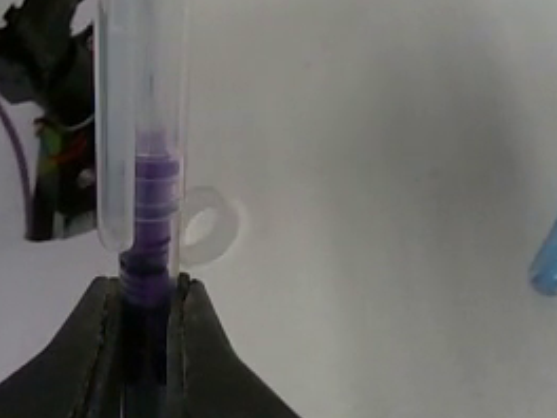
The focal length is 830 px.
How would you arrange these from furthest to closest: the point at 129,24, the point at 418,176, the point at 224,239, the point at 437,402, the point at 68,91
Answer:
1. the point at 68,91
2. the point at 224,239
3. the point at 418,176
4. the point at 437,402
5. the point at 129,24

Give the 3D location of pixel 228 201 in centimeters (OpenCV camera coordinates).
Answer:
(-3.5, -0.5, 57.0)

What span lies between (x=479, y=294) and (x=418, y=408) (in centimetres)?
6.8

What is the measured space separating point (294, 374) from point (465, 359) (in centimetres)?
9.8

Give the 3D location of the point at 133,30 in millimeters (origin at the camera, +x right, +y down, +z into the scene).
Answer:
(-20, -24, 111)

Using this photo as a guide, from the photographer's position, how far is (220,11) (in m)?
0.675

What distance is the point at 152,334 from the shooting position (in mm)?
130

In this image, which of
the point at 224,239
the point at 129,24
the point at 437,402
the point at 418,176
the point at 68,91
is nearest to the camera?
the point at 129,24

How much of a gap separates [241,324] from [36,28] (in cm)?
25.0

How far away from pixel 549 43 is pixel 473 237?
130 millimetres

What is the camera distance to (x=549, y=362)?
41.5 cm

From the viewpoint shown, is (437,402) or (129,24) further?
(437,402)

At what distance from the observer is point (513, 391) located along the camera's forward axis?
41.6cm

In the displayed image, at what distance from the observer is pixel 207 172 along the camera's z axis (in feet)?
1.951

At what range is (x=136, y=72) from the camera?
11.4cm

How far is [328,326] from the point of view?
48.4 cm

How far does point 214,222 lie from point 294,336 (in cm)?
10.1

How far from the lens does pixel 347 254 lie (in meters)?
0.502

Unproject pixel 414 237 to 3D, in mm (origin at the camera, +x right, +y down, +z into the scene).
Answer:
(77, 16, 485)

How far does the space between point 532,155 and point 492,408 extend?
0.473 ft

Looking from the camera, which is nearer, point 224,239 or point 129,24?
point 129,24

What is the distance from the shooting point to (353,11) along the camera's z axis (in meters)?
0.599
